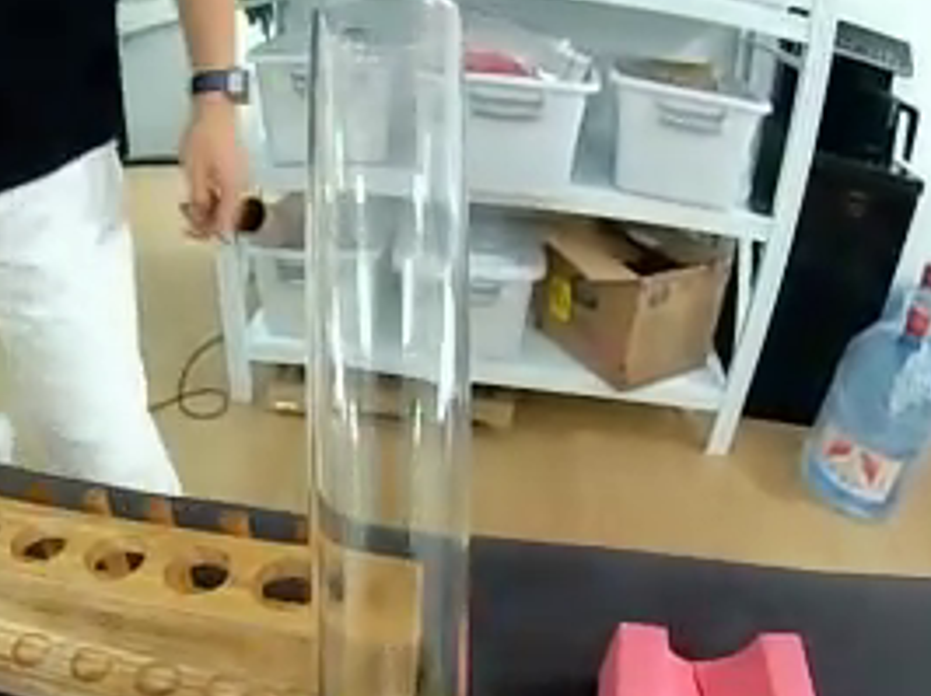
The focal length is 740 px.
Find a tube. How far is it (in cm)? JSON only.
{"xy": [393, 410], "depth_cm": 9.7}
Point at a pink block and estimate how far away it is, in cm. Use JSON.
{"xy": [757, 694], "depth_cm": 25.1}
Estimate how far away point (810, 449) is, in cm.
155.8
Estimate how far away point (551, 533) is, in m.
1.44
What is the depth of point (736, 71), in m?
1.49
